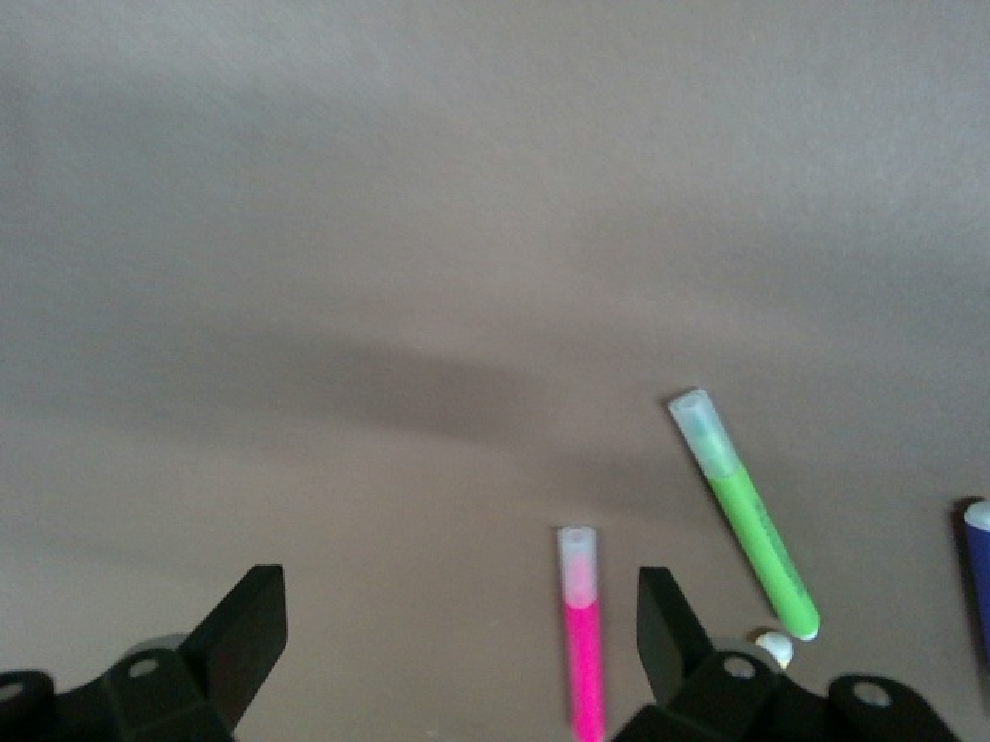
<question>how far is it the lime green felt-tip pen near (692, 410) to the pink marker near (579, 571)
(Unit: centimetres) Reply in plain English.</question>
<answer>Taking depth into account, the lime green felt-tip pen near (692, 410) and the pink marker near (579, 571) are 9.4 centimetres apart.</answer>
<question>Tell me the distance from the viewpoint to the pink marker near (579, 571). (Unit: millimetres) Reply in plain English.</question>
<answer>The estimated depth of the pink marker near (579, 571) from the camera is 278 millimetres.</answer>
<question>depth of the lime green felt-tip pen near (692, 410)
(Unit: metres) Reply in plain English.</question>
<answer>The lime green felt-tip pen near (692, 410) has a depth from the camera of 0.242 metres.</answer>
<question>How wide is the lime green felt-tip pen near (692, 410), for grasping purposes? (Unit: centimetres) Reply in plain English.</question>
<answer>The lime green felt-tip pen near (692, 410) has a width of 1.6 centimetres.</answer>
